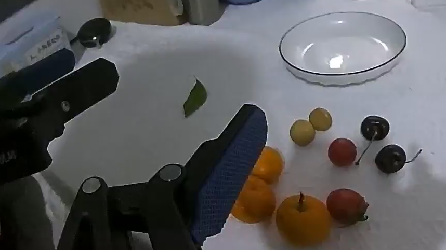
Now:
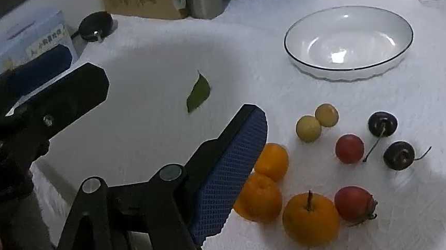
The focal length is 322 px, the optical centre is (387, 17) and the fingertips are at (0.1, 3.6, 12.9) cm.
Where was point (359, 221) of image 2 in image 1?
[351, 222]
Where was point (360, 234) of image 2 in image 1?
[351, 235]
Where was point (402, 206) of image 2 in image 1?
[393, 207]
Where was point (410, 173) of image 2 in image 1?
[402, 175]
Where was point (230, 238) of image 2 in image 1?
[226, 238]
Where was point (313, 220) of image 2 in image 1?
[304, 221]
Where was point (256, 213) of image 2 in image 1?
[249, 215]
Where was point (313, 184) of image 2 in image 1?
[305, 186]
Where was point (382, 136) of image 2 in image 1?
[374, 140]
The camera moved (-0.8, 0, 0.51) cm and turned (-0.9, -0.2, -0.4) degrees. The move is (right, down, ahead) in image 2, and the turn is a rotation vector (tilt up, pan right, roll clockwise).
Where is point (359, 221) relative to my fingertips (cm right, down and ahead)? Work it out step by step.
In image 1: (351, 222)
Lens distortion: too large to triangulate
Estimated depth ~ 21.6 cm
Right of the camera ~ -2.2 cm
Down from the camera ~ 16.2 cm
Offset = (right, down, depth) - fingertips = (-2.2, 16.2, 21.6) - (0.1, 3.6, 12.9) = (-2.3, 12.6, 8.7) cm
Is that point where the fingertips would close? no
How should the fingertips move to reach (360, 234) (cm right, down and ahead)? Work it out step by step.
In image 1: (351, 235)
Lens distortion: too large to triangulate
Estimated depth ~ 21.3 cm
Right of the camera ~ -2.2 cm
Down from the camera ~ 17.4 cm
Offset = (right, down, depth) - fingertips = (-2.2, 17.4, 21.3) - (0.1, 3.6, 12.9) = (-2.3, 13.8, 8.4) cm
Is that point where the fingertips would close? no
